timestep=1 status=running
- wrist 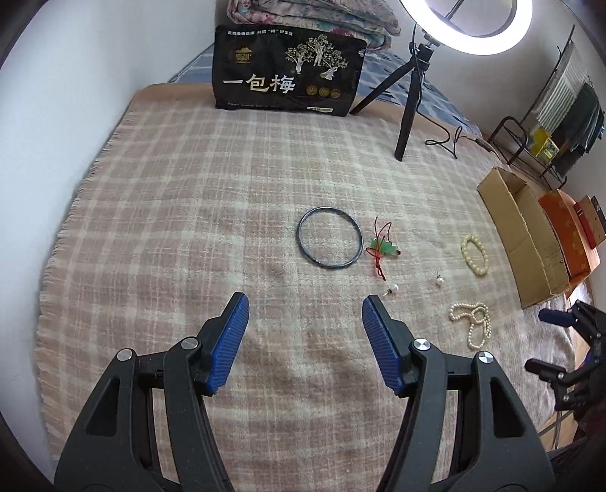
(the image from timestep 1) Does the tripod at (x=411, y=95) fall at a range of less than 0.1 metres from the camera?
no
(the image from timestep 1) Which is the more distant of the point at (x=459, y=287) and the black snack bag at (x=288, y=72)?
the black snack bag at (x=288, y=72)
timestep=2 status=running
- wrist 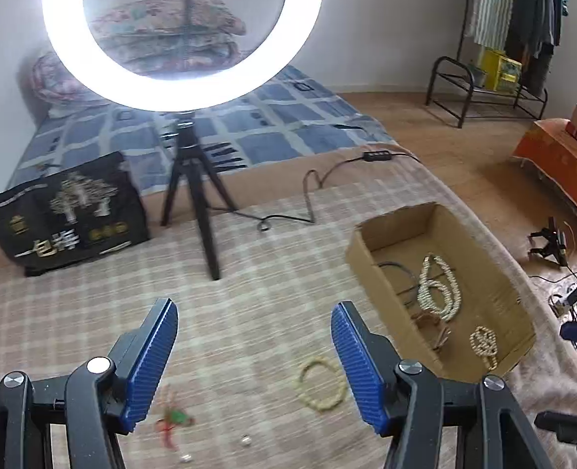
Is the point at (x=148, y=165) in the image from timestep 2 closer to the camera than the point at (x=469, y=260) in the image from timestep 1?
no
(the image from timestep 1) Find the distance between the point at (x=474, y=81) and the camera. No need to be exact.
1.15 metres
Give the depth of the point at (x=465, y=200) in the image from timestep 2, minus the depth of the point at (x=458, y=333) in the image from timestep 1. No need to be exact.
0.89 metres
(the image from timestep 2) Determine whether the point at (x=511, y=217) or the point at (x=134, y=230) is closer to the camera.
the point at (x=134, y=230)
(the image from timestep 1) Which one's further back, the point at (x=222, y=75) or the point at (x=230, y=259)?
the point at (x=222, y=75)
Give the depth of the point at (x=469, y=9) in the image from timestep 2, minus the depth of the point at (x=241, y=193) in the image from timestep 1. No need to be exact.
0.96 metres
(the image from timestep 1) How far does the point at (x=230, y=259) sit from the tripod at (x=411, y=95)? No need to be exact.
0.35 metres
